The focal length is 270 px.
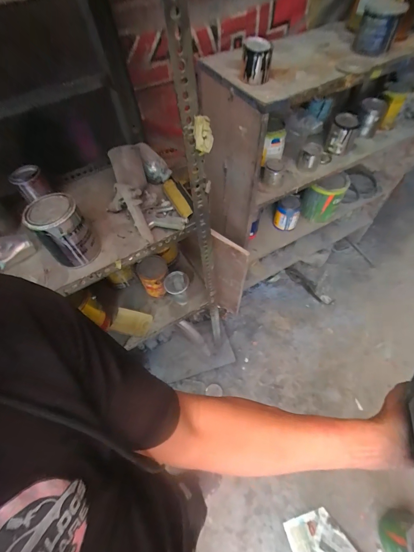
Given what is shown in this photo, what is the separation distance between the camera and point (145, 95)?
859 millimetres

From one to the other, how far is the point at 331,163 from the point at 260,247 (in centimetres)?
41.4

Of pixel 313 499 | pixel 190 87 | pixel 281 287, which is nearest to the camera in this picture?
pixel 190 87

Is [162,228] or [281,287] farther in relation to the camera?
[281,287]

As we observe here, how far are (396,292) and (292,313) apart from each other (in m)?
0.584

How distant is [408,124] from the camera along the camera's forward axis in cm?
100.8

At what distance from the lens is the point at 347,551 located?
940 millimetres

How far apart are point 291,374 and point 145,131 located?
1.217 metres

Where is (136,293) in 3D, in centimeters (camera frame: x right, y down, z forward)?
(-27.0, 6.9, 103.5)

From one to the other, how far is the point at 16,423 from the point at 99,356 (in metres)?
0.085

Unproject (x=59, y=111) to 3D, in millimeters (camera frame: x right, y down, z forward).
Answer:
(-396, -442, 723)

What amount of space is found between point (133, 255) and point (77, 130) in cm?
43.1

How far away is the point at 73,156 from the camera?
2.714 feet

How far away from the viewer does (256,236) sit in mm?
1185

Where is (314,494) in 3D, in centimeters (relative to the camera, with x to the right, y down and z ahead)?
(42.2, 85.5, 105.6)

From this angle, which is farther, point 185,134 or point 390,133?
point 390,133

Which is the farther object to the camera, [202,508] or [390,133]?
[390,133]

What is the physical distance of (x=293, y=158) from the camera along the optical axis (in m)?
0.943

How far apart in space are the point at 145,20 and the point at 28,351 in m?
0.919

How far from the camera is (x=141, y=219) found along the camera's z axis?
62.1 cm

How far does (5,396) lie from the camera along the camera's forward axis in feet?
0.573

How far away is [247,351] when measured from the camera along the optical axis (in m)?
1.375

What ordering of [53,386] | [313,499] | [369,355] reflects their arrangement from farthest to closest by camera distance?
[369,355] > [313,499] > [53,386]
